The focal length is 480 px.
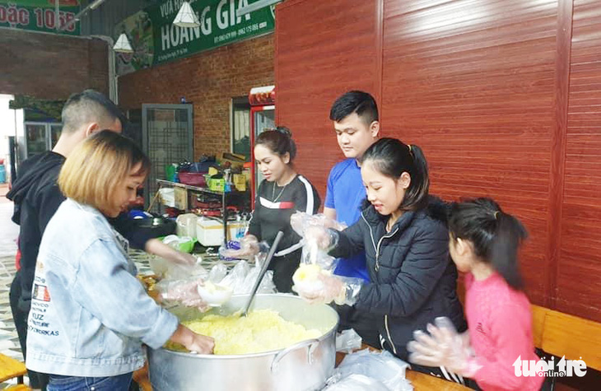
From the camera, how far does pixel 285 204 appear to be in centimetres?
241

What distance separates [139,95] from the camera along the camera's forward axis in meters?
10.6

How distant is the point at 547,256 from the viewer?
7.32ft

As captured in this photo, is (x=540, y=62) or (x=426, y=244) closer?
(x=426, y=244)

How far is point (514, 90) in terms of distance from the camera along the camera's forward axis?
2.29 metres

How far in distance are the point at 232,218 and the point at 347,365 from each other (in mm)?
5515

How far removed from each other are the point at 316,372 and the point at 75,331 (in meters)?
0.59

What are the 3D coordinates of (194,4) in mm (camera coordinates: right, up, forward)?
(-1794, 3238, 8195)

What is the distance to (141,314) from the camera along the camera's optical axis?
44.0 inches

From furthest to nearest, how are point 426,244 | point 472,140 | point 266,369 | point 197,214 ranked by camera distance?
point 197,214
point 472,140
point 426,244
point 266,369

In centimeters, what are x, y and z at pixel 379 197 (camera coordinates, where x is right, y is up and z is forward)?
(24, -1, 147)

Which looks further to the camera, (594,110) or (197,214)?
(197,214)

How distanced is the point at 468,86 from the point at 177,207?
20.1ft

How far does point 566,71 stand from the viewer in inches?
82.7

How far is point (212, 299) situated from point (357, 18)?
2.38 m

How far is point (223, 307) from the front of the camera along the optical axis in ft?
5.13

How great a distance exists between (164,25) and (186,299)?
8.85 meters

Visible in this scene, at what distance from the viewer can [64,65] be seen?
37.0ft

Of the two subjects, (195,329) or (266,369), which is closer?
(266,369)

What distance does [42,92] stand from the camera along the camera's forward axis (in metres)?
11.0

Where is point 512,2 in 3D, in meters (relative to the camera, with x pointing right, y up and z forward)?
(1.01, 0.92, 2.30)

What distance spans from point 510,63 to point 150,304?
6.57 ft

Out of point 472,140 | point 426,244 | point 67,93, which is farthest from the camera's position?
point 67,93
